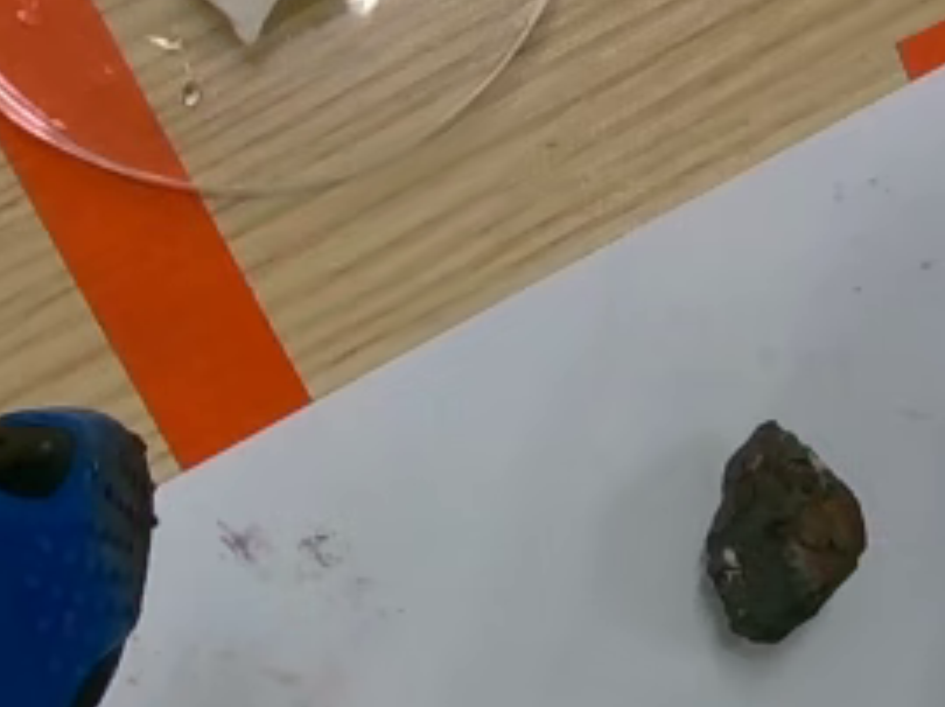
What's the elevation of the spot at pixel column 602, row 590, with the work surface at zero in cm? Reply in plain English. It's 0.0 centimetres up.
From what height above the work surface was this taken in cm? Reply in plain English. It's 19.4 centimetres up.
